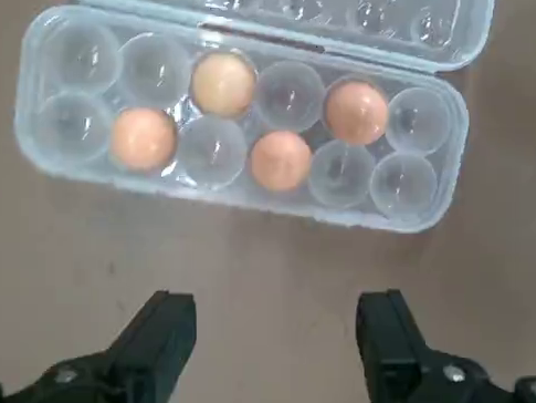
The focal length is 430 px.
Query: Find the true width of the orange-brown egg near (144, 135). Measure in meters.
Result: roughly 0.040 meters
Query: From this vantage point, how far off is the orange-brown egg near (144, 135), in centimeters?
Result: roughly 27.5 centimeters
